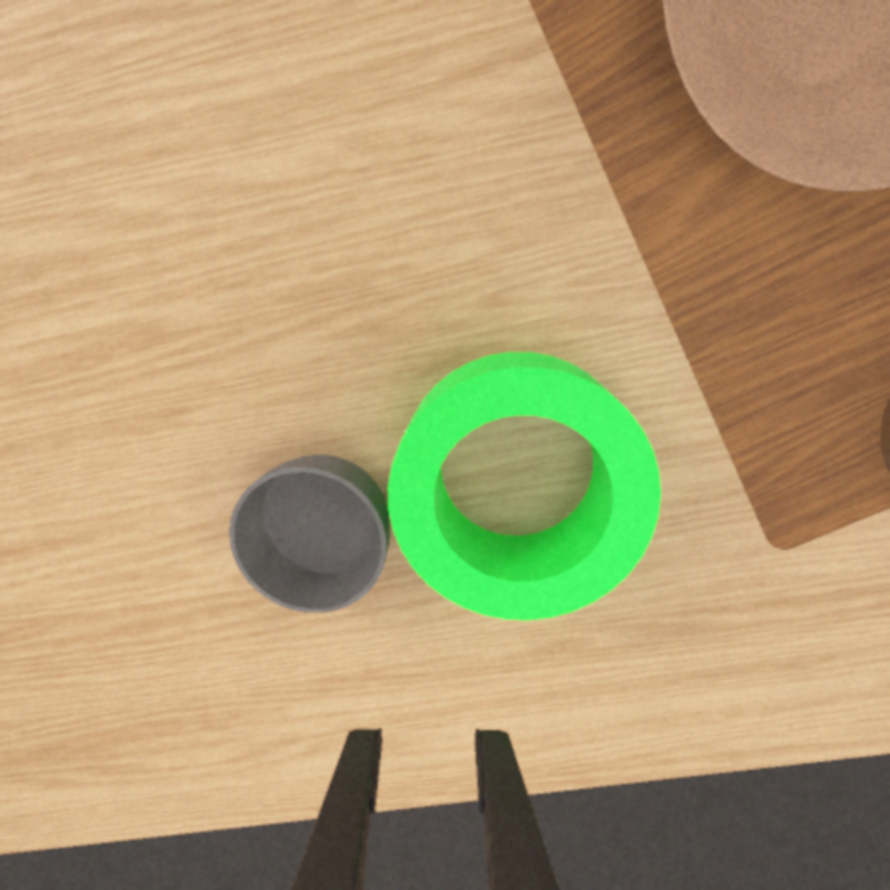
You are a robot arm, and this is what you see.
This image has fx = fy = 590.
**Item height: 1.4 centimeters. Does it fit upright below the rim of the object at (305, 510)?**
Yes

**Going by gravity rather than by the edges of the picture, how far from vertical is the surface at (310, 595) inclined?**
Around 4°

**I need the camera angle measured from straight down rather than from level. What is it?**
Around 17°

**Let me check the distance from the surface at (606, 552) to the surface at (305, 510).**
Around 15.2 centimeters

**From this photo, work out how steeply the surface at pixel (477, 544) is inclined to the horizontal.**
Around 90°

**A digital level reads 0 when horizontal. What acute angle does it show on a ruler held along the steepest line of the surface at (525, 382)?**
Around 0°

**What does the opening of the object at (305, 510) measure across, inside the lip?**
Around 7.1 centimeters

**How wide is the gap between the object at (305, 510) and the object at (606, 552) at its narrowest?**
Around 0.8 centimeters

